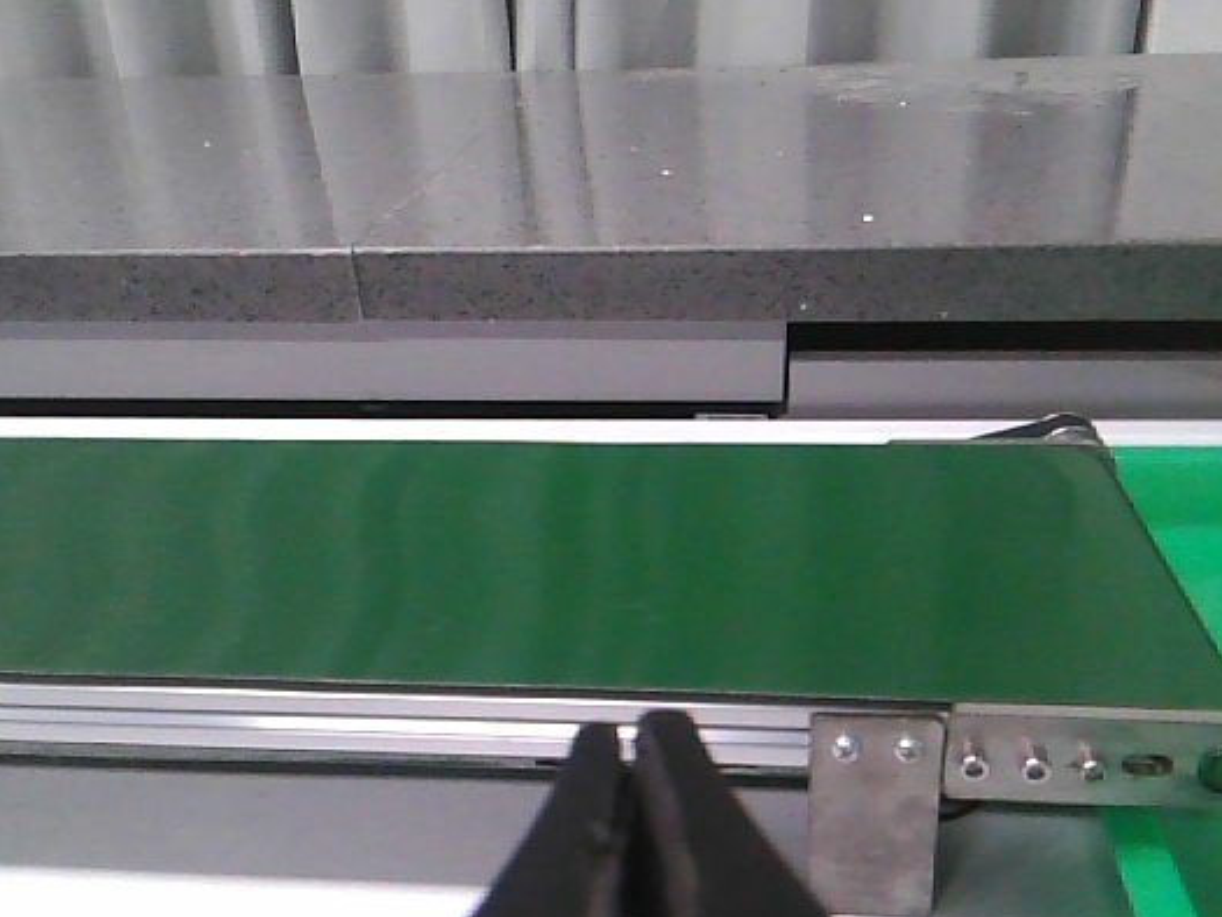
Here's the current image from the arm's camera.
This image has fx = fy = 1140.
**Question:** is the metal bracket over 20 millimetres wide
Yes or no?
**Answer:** Yes

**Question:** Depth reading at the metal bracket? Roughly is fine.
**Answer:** I'd estimate 298 millimetres.

